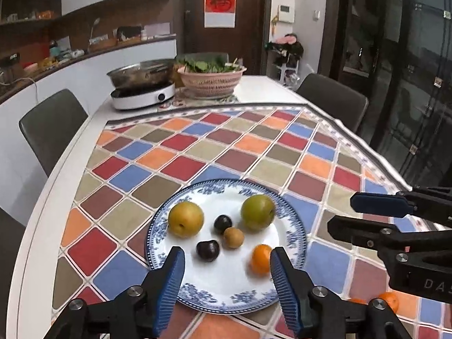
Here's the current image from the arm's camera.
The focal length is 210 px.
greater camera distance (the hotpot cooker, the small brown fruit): hotpot cooker
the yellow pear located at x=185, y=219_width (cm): 4.7
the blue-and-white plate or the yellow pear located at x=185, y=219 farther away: yellow pear
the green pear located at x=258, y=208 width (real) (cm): 4.9
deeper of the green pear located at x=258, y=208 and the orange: green pear
